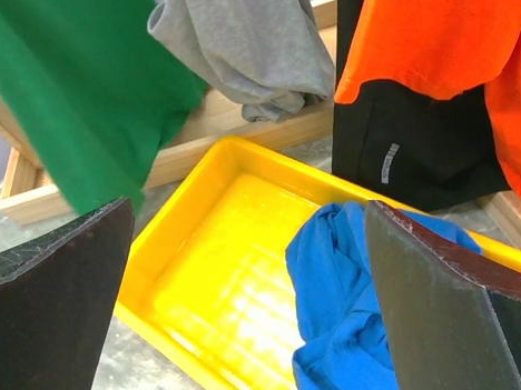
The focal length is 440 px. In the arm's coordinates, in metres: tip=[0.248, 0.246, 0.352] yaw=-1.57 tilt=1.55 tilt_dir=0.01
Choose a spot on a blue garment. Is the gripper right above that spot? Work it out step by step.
Blue garment: pixel (343, 368)
Spot straight below the gripper: (348, 388)
Error right in the picture ≈ -0.002 m
Error up in the picture ≈ 0.016 m
Picture right, in the arm's axes = (cos(yaw), sin(yaw)) = (cos(-1.57), sin(-1.57)) = (0.001, -1.000)
Picture up, in the arm's axes = (-sin(yaw), cos(yaw)) = (1.000, 0.001)
Move = error right × picture right + error up × picture up = -0.002 × (0.001, -1.000) + 0.016 × (1.000, 0.001) = (0.016, 0.002) m
New position = tip + move = (0.248, 0.246) + (0.016, 0.002) = (0.264, 0.248) m
Length of the move = √(0.016² + 0.002²) = 0.016 m
Lined up (within 0.02 m)? 0.016 < 0.02, so yes
